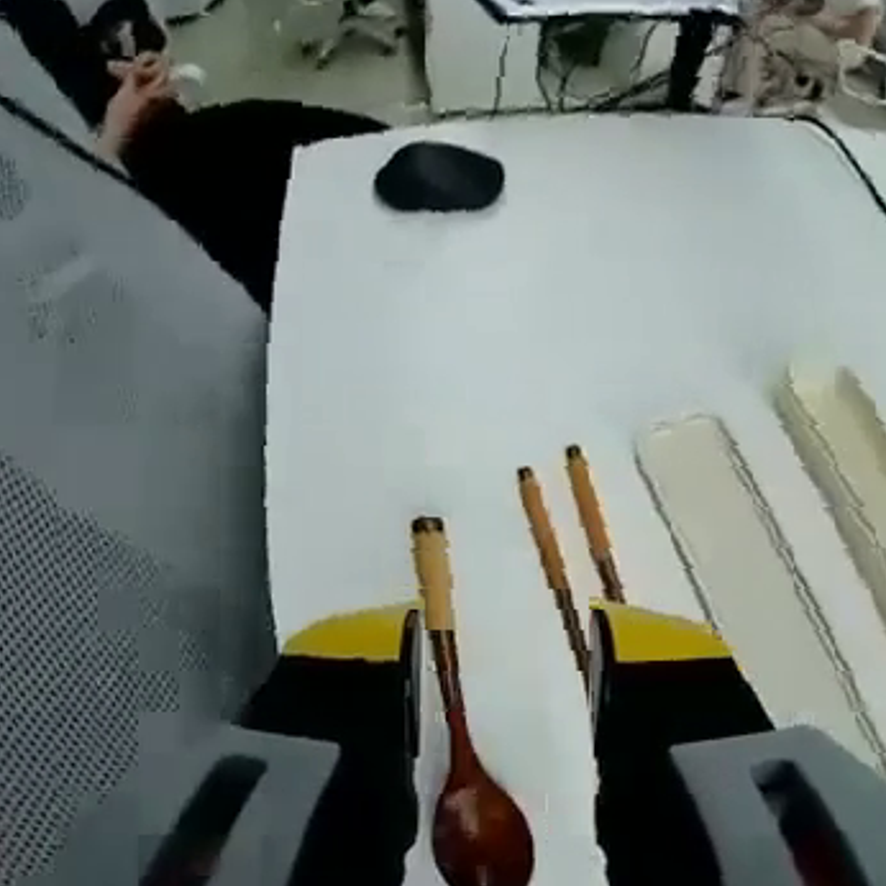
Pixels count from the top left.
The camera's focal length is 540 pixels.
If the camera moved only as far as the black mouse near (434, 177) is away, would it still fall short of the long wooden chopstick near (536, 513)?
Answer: No
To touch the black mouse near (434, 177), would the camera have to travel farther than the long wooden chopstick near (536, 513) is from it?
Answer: Yes
